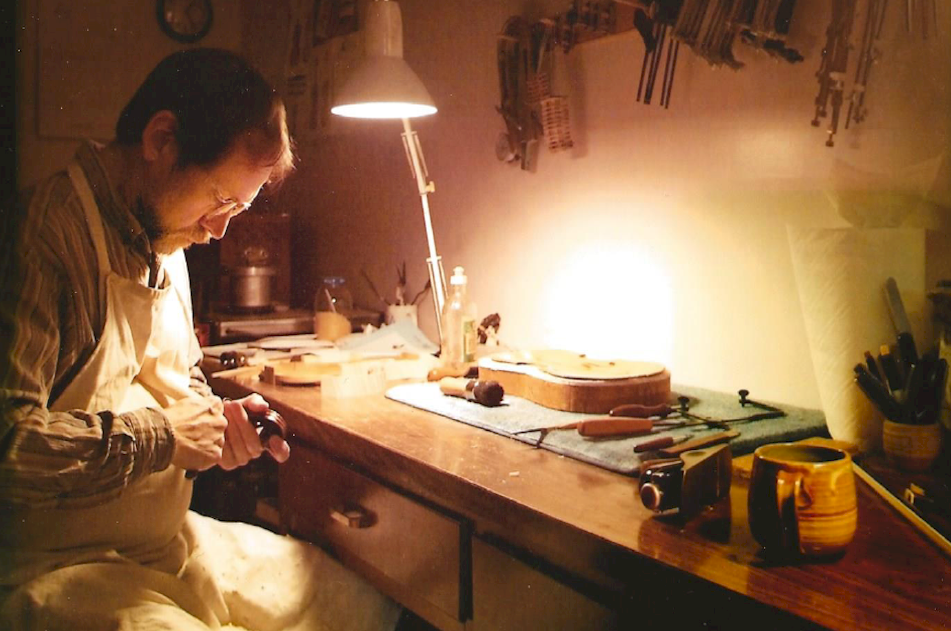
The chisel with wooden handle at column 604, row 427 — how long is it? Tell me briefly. around 0.2 m
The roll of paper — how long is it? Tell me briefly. around 0.3 m
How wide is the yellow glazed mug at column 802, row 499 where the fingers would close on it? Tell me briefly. About 0.1 m across.
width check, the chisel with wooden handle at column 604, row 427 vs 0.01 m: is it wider Yes
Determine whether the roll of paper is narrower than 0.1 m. No
